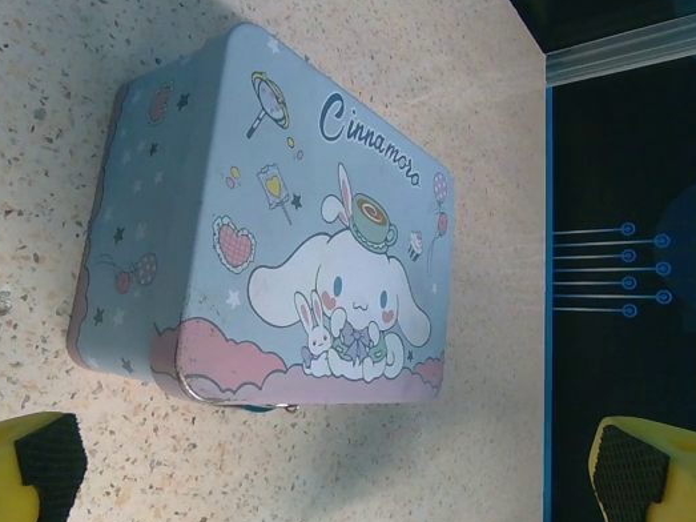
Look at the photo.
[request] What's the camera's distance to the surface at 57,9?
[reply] It's roughly 194 millimeters from the lens.
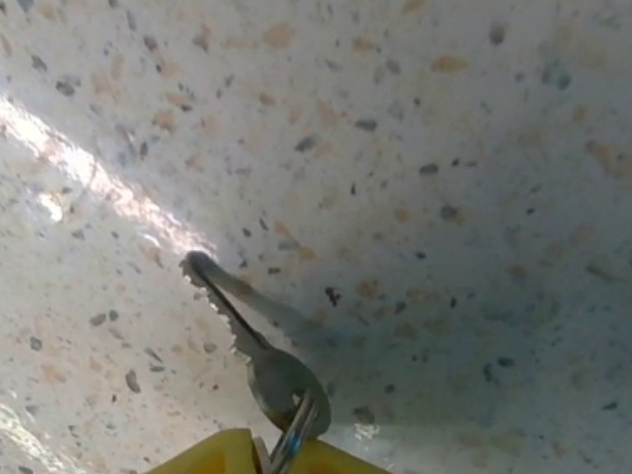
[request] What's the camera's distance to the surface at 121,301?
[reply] It's roughly 99 millimeters from the lens.
